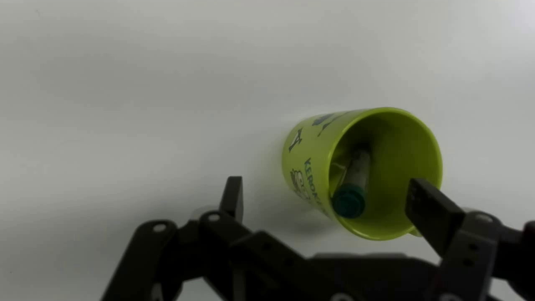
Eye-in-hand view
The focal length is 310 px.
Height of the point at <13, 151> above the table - 0.0 centimeters
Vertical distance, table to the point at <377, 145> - 5.0 centimeters
